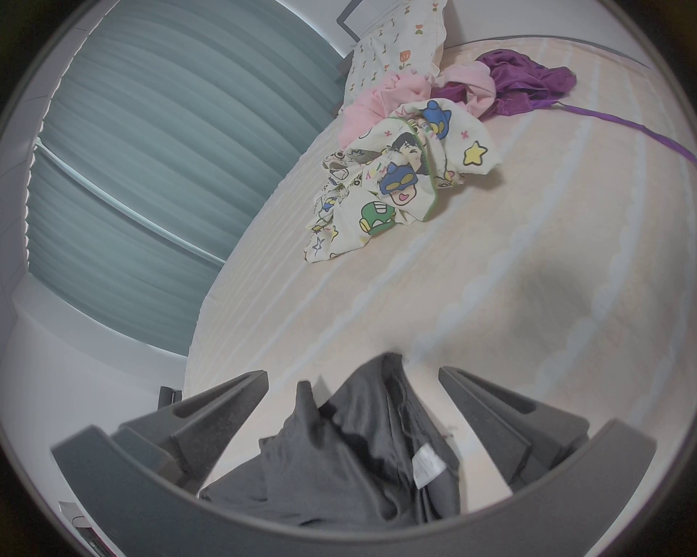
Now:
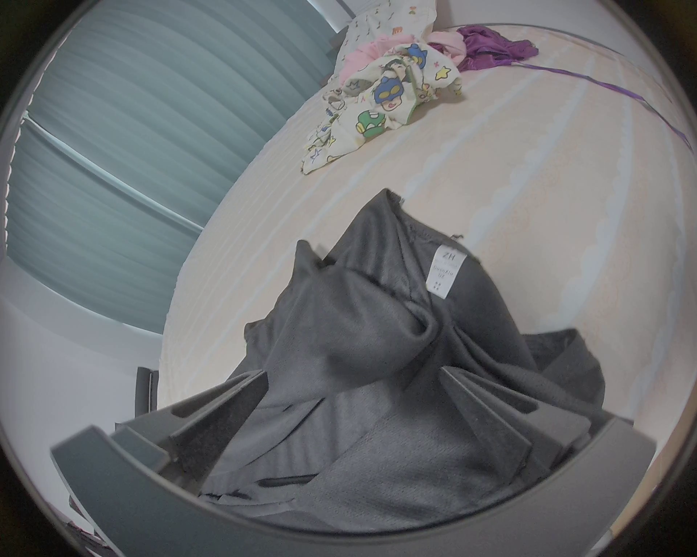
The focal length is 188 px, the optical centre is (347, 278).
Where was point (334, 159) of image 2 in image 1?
[338, 255]
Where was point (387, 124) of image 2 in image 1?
[398, 219]
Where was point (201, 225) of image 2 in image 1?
[222, 259]
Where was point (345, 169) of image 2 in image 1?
[348, 279]
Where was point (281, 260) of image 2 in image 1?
[287, 374]
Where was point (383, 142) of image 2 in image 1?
[393, 248]
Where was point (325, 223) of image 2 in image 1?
[326, 355]
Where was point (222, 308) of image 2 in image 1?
hidden
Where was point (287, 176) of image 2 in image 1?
[294, 251]
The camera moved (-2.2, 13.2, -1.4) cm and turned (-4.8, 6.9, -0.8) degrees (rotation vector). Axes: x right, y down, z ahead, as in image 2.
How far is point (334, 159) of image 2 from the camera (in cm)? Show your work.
Match in image 1: (338, 255)
Lens distortion: too large to triangulate
Depth by eye ≈ 26.5 cm
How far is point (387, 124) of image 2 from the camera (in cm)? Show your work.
Match in image 1: (398, 219)
Lens distortion: too large to triangulate
Depth by eye ≈ 21.7 cm
